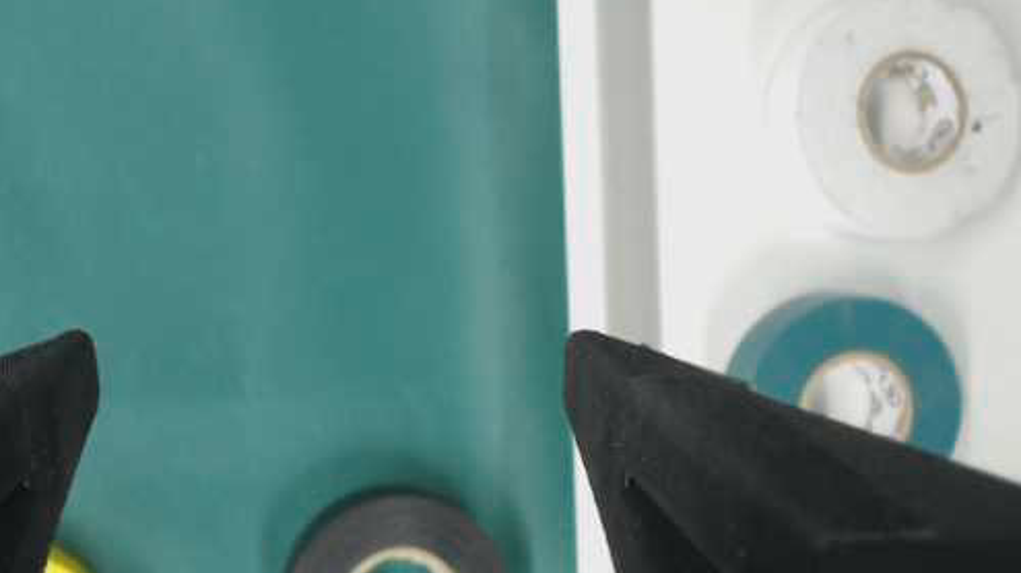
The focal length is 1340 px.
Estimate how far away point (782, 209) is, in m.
0.41
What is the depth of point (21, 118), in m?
0.38
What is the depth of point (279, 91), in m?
0.39
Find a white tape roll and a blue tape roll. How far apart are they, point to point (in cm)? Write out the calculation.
White tape roll: pixel (900, 81), depth ≈ 41.6 cm
Blue tape roll: pixel (807, 334), depth ≈ 39.8 cm
Difference in the image plane ≈ 8.6 cm
Depth difference = 41.6 - 39.8 = 1.8 cm
Total distance = sqrt(difference in the image plane^2 + depth difference^2) = sqrt(8.6^2 + 1.8^2) = 8.8 cm
